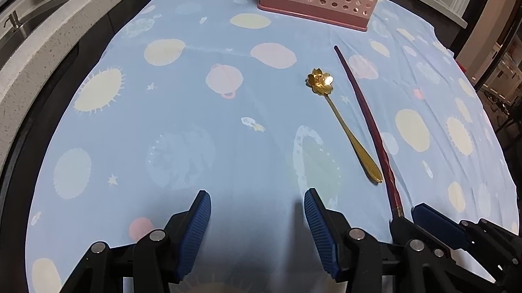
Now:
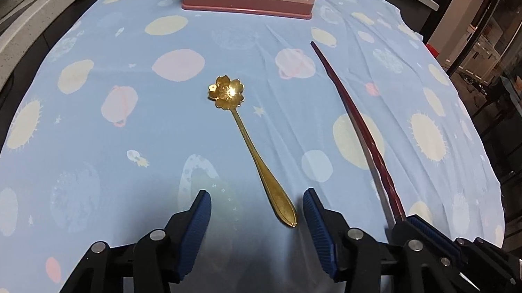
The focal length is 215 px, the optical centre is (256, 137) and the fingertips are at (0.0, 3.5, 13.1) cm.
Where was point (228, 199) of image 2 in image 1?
[333, 160]
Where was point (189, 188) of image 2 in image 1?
[301, 150]
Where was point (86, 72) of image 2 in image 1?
[179, 49]
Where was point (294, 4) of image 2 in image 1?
[355, 17]
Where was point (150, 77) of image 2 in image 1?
[251, 61]
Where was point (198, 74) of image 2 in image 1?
[293, 65]
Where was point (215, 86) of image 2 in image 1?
[313, 76]
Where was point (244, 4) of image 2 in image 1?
[314, 12]
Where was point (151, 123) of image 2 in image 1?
[261, 98]
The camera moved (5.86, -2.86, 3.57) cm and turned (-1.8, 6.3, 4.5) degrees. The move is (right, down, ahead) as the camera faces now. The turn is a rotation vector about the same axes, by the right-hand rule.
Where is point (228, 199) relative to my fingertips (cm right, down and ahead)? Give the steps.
In image 1: (333, 160)
Lens distortion: too large to triangulate
Estimated depth ≈ 12.6 cm
Right of the camera ≈ -1.7 cm
Down from the camera ≈ 3.8 cm
Offset = (right, down, depth) - fingertips = (-1.7, 3.8, 12.6) - (0.0, 3.5, 13.1) = (-1.7, 0.3, -0.5) cm
Between the fingers? yes
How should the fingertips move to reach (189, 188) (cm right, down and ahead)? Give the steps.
In image 1: (301, 150)
Lens distortion: small
With the camera's turn undone = (301, 150) rotated by (1.8, -6.3, -4.5) degrees = (277, 140)
Disparity in x = 277 - 189 = 88 px
Pixels from centre = 277 - 256 = 21 px
Depth = (focal length * move right - pixels from centre * move ahead) / disparity = (215 * 5.86 - 21 * 3.57) / 88 = (1259.9 - 74.97) / 88 = 1184.93 / 88 = 13.5 cm
Right of the camera ≈ -4.4 cm
Down from the camera ≈ 3.4 cm
Offset = (right, down, depth) - fingertips = (-4.4, 3.4, 13.5) - (0.0, 3.5, 13.1) = (-4.4, -0.1, 0.4) cm
Between the fingers? maybe
